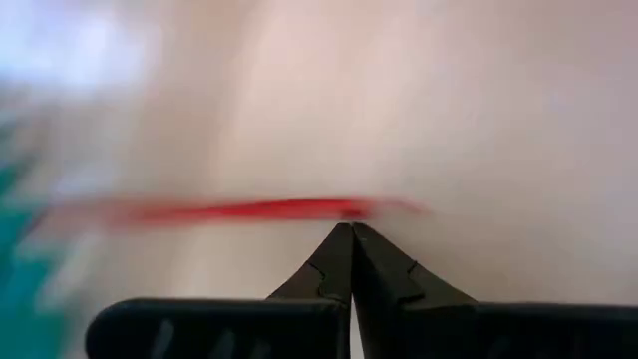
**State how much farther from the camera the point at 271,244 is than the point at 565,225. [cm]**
2.5 centimetres

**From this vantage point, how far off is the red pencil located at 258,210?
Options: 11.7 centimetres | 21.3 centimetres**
11.7 centimetres

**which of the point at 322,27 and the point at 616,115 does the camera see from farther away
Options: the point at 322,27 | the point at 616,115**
the point at 322,27

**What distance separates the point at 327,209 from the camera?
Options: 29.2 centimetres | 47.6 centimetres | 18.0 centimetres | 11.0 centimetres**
11.0 centimetres

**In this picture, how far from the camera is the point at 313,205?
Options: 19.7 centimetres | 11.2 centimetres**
11.2 centimetres

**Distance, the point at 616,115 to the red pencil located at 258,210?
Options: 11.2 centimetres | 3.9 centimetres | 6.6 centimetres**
11.2 centimetres

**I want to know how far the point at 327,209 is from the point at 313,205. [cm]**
0.5 centimetres

